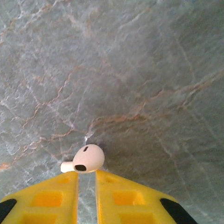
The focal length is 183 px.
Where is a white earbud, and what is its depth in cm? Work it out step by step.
Pixel: (88, 158)
Opposite edges: (82, 146), (82, 173)
Apparent size = 173 - 146 = 27 px
Real size ≈ 1.3 cm
Distance = focal length · real size / apparent size = 183 · 1.3 / 27 = 8.8 cm
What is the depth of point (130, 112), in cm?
7.9
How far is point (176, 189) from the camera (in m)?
0.084
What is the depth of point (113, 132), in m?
0.086
